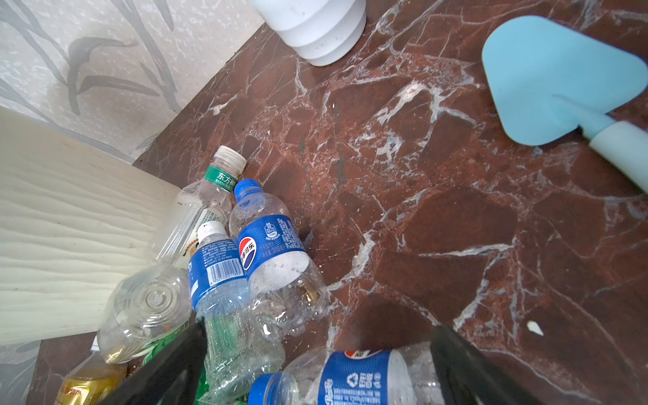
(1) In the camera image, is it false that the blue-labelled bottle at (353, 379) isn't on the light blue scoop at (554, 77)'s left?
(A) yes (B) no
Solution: A
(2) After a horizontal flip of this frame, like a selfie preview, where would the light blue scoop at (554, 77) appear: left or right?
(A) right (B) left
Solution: B
